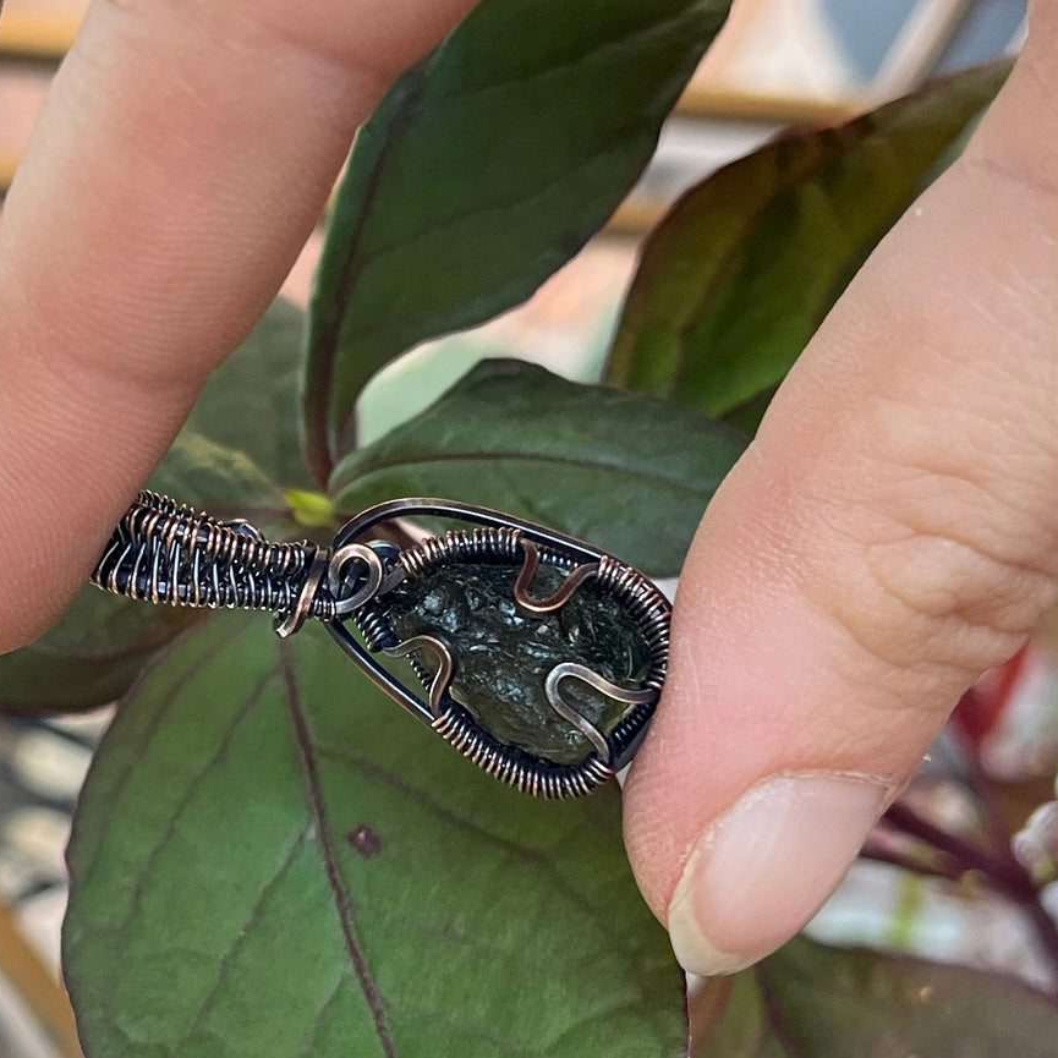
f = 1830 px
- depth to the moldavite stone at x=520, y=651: 120 millimeters
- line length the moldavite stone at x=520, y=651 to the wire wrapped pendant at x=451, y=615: 5 millimeters
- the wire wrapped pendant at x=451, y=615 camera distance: 121 millimeters
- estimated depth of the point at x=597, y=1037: 110 millimeters
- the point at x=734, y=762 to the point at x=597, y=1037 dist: 19 millimeters
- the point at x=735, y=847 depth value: 115 millimeters
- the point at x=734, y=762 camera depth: 115 millimeters
